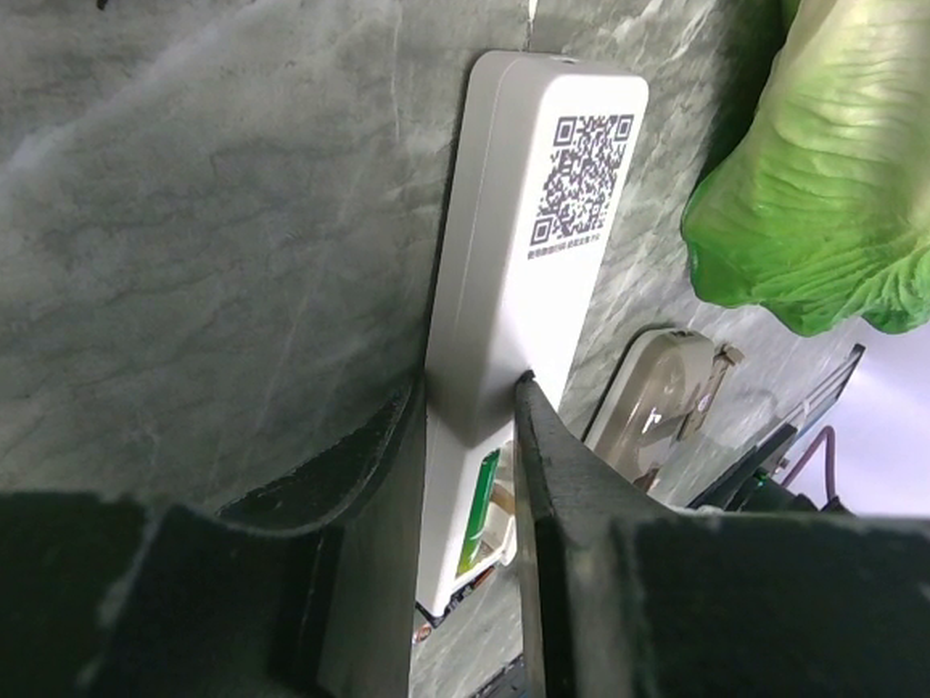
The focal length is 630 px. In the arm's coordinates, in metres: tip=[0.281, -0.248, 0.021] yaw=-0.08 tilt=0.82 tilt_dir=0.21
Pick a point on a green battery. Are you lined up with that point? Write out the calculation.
Green battery: at (486, 480)
Where the gripper would land if lowered straight down: (474, 390)
Gap right in the image ≈ -0.003 m
Gap up in the image ≈ -0.023 m
Image right, in the arm's axes = (cos(yaw), sin(yaw)) = (cos(-0.08), sin(-0.08)) = (0.997, -0.080)
Image up, in the arm's axes = (-sin(yaw), cos(yaw)) = (0.080, 0.997)
Move = gap right × image right + gap up × image up = -0.003 × (0.997, -0.080) + (-0.023) × (0.080, 0.997) = (-0.005, -0.023) m
Goal = tip + move = (0.281, -0.248) + (-0.005, -0.023) = (0.276, -0.271) m
Distance to move = √((-0.005)² + (-0.023)²) = 0.024 m
Lined up (within 0.02 m)? 0.024 ≥ 0.02, so no
